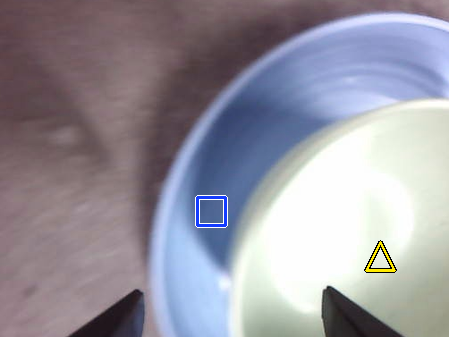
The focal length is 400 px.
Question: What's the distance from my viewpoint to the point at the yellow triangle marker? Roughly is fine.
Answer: 0.21 m

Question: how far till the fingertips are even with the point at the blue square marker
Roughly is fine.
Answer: 0.06 m

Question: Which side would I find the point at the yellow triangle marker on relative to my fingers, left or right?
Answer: right

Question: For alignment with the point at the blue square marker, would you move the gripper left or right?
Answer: left

